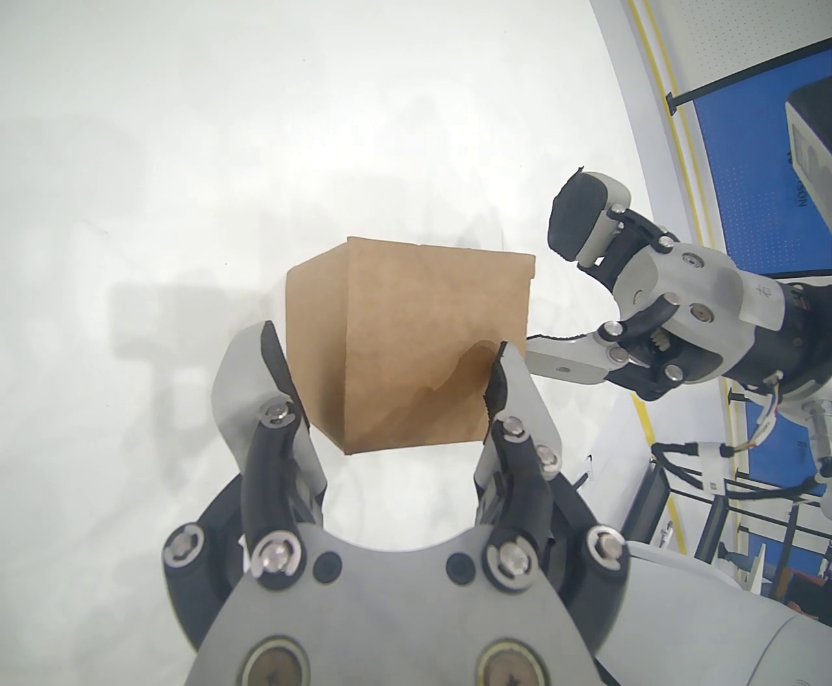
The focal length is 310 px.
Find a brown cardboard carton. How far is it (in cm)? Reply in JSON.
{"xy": [394, 332], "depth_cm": 11.2}
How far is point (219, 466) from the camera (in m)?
0.16
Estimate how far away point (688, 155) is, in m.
2.11
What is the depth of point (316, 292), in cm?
13.4
